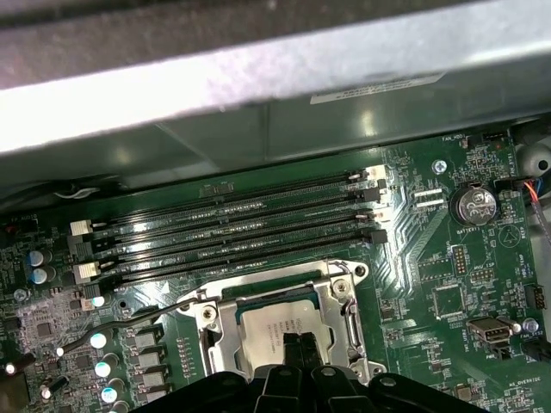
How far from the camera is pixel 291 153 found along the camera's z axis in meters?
0.168

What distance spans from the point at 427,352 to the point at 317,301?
0.225ft

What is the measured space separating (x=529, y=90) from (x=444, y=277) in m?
0.101

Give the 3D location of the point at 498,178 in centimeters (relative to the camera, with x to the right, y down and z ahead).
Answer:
(12.1, -1.8, 18.2)

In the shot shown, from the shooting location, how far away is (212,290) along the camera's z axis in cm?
17.7

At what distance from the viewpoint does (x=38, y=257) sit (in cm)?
16.8

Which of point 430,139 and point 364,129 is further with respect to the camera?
point 430,139

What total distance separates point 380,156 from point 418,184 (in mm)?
25

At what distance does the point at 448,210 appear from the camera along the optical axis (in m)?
0.182

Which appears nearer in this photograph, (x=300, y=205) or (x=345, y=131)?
(x=345, y=131)

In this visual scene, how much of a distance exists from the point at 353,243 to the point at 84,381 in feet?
0.521

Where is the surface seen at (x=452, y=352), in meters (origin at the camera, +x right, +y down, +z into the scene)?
(0.097, 0.077, 0.183)

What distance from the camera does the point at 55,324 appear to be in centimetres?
17.6

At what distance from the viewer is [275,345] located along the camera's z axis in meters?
0.172

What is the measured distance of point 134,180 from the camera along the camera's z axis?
6.79 inches

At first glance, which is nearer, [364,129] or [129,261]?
[364,129]

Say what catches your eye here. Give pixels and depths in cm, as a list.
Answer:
- cover (225, 335): 16.4 cm

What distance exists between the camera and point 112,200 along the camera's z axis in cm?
17.6
